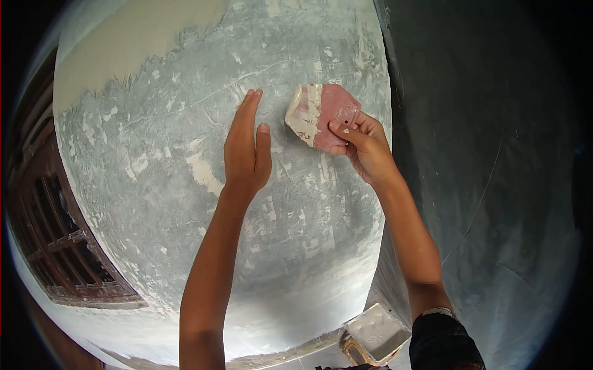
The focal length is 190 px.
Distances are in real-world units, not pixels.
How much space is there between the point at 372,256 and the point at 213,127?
27.43 inches

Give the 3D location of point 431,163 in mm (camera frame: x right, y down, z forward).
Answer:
(361, -69, 410)

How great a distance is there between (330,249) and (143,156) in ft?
1.843

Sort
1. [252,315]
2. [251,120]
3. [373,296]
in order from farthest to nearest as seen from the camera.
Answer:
[373,296] > [252,315] > [251,120]

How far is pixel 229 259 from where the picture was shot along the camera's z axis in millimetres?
268

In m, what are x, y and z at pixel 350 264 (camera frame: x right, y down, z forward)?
(0.199, 0.275, 0.640)

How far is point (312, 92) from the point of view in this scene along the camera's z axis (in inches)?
9.79

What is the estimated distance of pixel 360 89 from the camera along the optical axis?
39.2cm

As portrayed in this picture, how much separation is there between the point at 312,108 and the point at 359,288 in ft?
2.684

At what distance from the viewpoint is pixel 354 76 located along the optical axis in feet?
1.220

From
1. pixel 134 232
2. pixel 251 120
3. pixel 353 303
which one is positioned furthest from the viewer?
pixel 353 303

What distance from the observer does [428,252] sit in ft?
0.840

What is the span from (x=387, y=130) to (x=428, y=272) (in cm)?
37.7

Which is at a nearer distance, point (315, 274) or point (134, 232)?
point (134, 232)

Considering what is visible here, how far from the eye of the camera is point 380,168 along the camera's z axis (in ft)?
0.809

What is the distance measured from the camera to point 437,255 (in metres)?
0.262

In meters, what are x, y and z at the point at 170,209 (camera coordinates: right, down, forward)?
(-0.278, 0.045, 0.351)

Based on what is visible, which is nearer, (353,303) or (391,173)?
(391,173)

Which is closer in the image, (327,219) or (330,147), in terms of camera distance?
(330,147)

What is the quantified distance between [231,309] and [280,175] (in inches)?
20.22

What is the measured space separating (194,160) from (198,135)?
0.051 metres

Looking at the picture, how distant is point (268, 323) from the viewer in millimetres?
650

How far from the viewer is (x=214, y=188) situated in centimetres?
37.2
